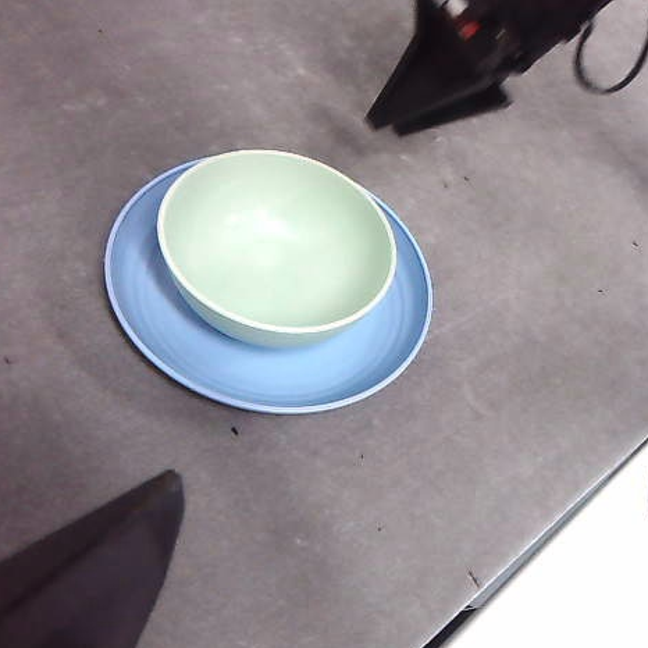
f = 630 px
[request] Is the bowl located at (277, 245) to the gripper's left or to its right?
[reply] left
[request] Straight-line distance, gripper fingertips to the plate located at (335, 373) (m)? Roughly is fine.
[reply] 0.27
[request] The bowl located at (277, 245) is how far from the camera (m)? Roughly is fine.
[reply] 0.43
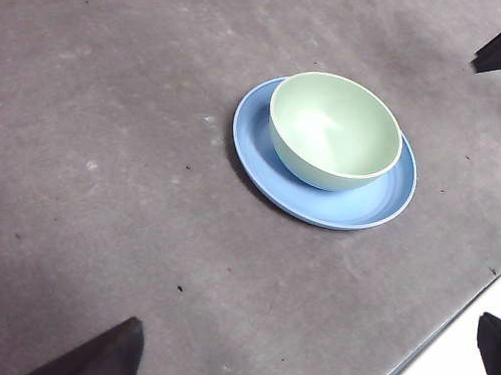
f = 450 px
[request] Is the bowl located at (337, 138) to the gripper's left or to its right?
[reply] right
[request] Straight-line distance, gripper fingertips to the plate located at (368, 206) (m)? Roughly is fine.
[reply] 0.35
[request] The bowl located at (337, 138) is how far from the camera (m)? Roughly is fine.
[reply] 0.50
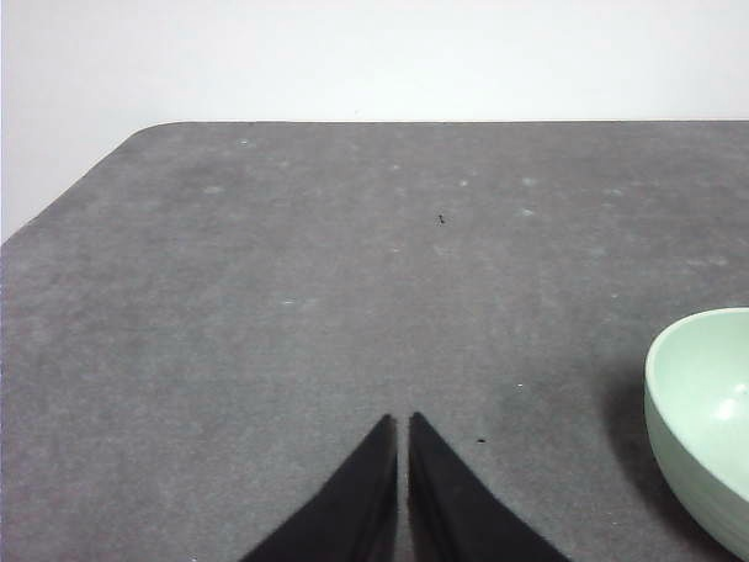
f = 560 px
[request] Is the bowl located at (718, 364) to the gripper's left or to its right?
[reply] right
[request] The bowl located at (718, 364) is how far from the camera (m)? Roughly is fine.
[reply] 0.27
